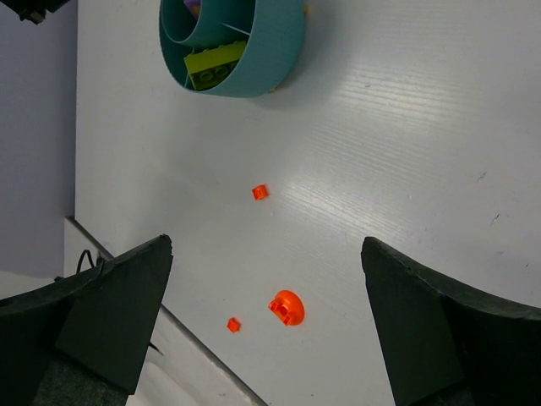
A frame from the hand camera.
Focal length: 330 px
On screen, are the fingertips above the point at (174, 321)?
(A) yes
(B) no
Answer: A
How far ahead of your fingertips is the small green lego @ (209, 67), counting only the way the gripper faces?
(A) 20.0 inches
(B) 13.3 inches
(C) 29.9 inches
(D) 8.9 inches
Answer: D
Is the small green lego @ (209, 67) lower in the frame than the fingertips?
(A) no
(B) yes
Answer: A
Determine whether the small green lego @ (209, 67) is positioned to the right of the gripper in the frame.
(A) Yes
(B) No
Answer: B
